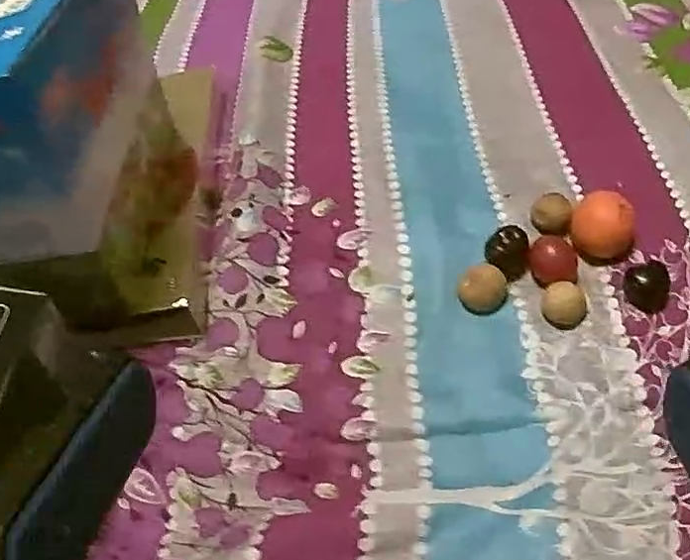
Prompt: Estimate depth: pixel [377, 100].
Response: 0.457 m

Prompt: Please determine how far apart pixel [169, 442] and pixel [377, 100] are.
Response: 0.295 m

Prompt: How far would I have to move to get from pixel [673, 482] to pixel [683, 281] in a straight line?
Response: 0.126 m

Prompt: What depth would a depth sensor at the camera report for pixel [169, 442]?
Response: 0.311 m

Prompt: Pixel [250, 387] closer than 0.59 m to the lens? Return a boolean.
Response: true

